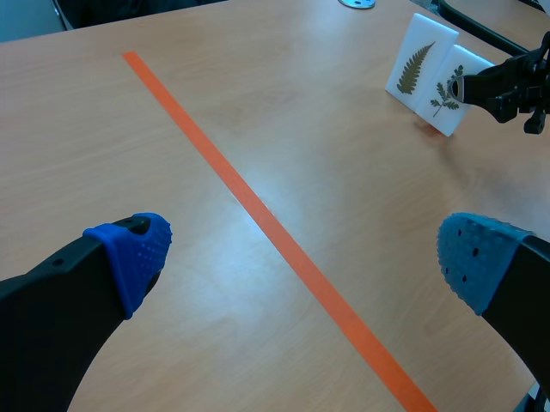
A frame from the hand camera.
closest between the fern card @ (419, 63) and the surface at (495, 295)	surface at (495, 295)
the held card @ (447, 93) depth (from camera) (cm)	40.5
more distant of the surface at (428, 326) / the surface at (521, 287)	surface at (428, 326)
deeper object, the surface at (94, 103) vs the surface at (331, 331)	surface at (94, 103)
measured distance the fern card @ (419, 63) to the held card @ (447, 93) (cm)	5.5
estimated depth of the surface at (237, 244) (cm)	31.2
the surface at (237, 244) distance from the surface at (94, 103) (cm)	25.5
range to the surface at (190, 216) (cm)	32.4
